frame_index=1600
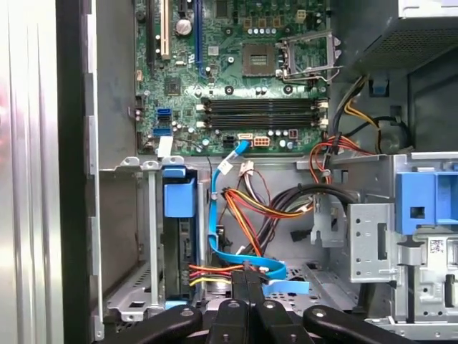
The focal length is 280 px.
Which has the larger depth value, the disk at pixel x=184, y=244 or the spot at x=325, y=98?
The more distant is the spot at x=325, y=98.
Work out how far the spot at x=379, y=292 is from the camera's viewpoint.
Depth: 23.5 centimeters.
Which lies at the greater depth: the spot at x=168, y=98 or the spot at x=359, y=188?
The spot at x=168, y=98 is further away.
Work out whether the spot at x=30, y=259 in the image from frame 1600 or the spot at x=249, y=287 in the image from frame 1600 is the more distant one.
the spot at x=30, y=259 in the image from frame 1600
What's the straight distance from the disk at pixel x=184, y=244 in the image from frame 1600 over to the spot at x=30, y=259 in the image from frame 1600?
My estimate is 29.3 centimeters.
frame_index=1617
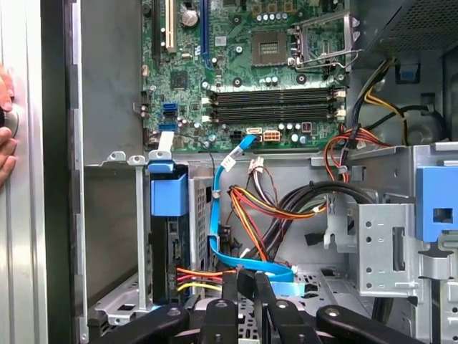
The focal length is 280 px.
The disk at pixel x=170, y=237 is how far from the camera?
Looks like 21.0 centimeters.
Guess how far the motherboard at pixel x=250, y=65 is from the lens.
That's 33.6 centimeters.
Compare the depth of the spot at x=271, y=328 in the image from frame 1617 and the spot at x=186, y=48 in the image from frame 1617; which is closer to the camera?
The spot at x=271, y=328 in the image from frame 1617, by the look of it.
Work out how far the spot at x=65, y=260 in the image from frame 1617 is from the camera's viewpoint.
The depth is 20.0 centimeters.
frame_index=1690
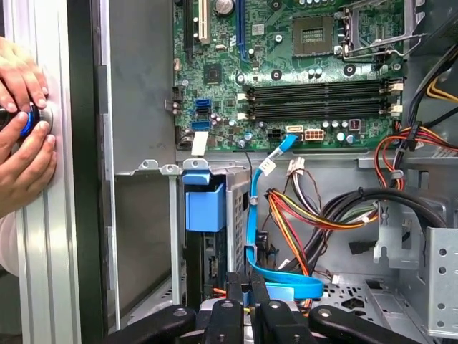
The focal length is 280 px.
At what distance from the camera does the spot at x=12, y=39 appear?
It's about 40.0 centimeters away.
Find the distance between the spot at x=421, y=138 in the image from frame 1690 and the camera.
It's roughly 24.5 centimeters from the lens.
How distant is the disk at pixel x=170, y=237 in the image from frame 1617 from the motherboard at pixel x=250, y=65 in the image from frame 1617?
About 22.9 centimeters.
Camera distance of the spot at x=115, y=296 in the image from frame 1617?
About 23.8 centimeters.
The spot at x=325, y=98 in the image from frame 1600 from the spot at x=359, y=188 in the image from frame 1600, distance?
approx 12.9 centimeters
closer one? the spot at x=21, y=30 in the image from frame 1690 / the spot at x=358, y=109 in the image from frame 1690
That's the spot at x=358, y=109 in the image from frame 1690.
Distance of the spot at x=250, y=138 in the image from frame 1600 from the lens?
The camera is 35.3 centimeters from the spot at x=250, y=138 in the image from frame 1600.
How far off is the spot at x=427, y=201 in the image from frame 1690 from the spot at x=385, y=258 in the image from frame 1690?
I'd say 6.7 centimeters.
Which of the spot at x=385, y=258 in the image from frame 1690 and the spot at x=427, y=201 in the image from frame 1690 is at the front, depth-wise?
Should be the spot at x=427, y=201 in the image from frame 1690.
